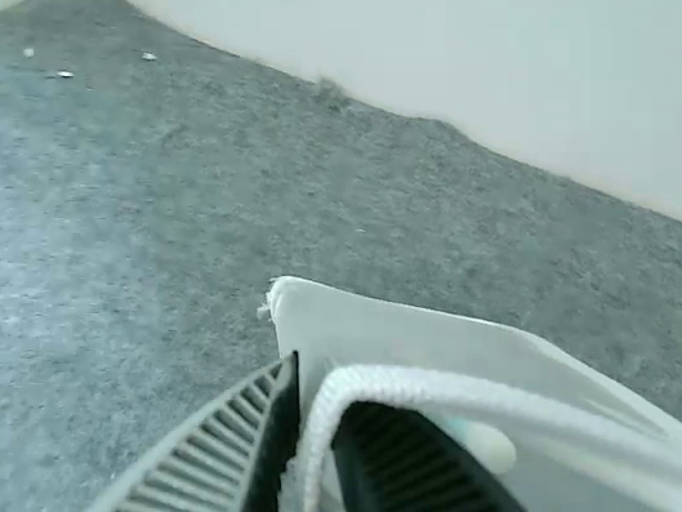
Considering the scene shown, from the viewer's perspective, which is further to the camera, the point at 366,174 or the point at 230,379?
the point at 366,174

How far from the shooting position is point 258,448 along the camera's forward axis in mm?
98

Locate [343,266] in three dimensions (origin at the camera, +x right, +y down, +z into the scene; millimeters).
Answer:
(1, 6, 327)

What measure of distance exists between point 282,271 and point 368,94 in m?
0.175

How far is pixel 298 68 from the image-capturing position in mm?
440

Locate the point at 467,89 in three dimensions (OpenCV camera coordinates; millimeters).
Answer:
(87, -114, 403)

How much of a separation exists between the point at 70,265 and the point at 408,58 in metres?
0.254

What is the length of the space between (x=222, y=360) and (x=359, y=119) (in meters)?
0.204

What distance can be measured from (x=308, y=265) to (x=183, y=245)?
0.070 metres

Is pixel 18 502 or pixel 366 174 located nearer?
pixel 18 502

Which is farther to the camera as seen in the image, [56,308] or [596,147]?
[596,147]

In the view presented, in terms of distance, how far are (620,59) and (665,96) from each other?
3.6 cm

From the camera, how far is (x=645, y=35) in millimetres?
343

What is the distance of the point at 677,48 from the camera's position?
0.339 m

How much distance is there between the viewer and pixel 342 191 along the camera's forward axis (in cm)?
36.3

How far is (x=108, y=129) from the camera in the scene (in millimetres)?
380

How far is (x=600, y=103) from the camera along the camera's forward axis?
37.3 centimetres

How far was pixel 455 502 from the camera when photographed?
0.275 ft

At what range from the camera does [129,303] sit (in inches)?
11.86

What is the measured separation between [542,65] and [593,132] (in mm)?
56

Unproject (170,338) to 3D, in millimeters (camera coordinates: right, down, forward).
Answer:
(-84, 41, 291)
